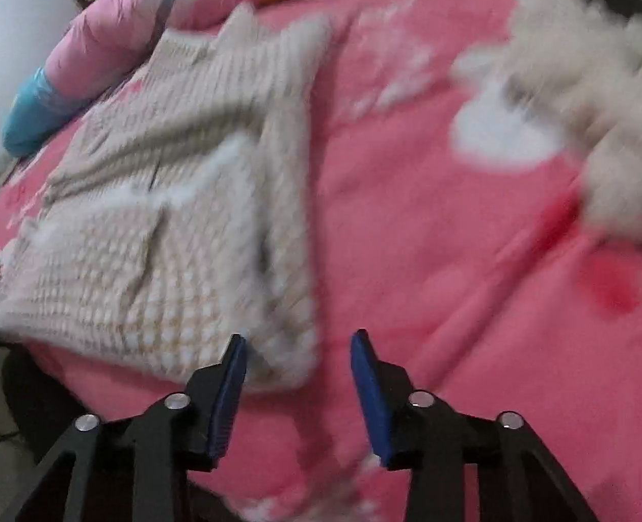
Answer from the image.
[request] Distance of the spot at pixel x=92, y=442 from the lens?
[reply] 5.3 cm
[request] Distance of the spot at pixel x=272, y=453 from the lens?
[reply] 15.8 cm
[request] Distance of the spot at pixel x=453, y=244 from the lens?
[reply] 18.7 cm
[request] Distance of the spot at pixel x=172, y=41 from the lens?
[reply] 40.0 cm
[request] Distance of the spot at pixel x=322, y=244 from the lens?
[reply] 21.2 cm
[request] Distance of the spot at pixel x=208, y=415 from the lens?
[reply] 7.3 cm
